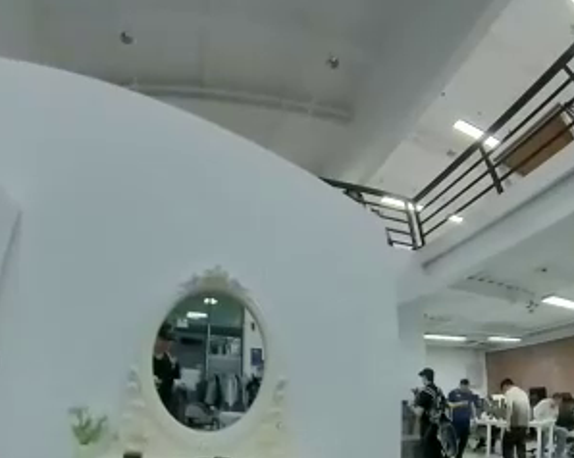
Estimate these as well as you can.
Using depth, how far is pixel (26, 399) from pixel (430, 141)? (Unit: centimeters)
611.4 cm
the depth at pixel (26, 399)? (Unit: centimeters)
66.9 cm
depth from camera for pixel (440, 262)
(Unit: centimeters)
342.7 cm
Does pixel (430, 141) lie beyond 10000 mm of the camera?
nope
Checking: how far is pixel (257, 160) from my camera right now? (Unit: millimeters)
1587 mm
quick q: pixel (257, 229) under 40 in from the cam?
nope
